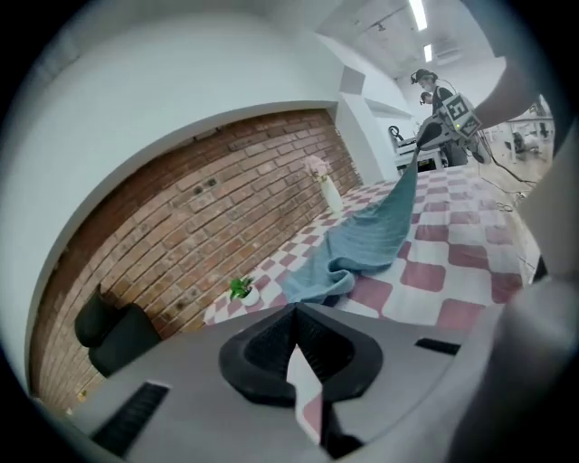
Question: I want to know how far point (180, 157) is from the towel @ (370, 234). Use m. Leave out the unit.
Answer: 0.825

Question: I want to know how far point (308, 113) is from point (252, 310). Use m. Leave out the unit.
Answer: 1.237

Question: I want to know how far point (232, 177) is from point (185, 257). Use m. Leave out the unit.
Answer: 0.423

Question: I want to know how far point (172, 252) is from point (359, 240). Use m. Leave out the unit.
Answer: 0.724

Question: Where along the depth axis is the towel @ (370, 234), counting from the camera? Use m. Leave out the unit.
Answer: 0.384

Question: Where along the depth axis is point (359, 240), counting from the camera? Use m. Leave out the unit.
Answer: 0.383

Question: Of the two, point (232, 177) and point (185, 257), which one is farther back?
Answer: point (232, 177)

